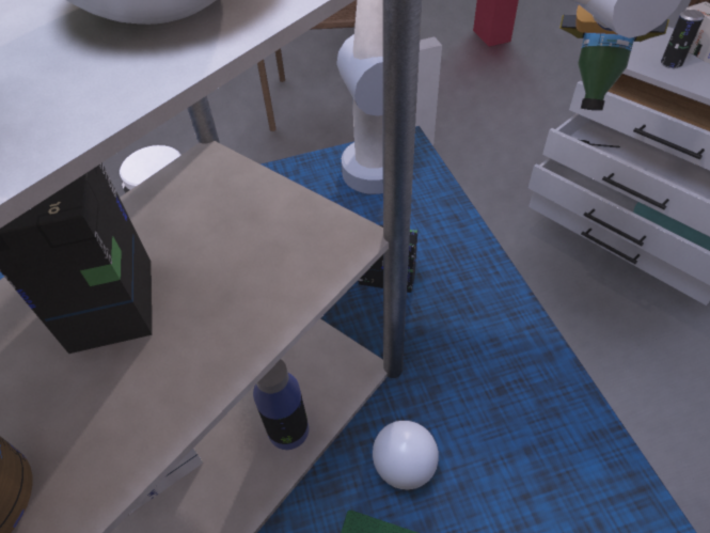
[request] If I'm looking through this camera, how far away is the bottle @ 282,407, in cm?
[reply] 49.5
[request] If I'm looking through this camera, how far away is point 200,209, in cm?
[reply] 48.7
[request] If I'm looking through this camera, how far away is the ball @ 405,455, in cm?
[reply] 50.2
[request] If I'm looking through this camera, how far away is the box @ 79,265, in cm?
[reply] 33.2
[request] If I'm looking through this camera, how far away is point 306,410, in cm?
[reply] 59.0
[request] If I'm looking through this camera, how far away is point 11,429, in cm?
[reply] 35.6
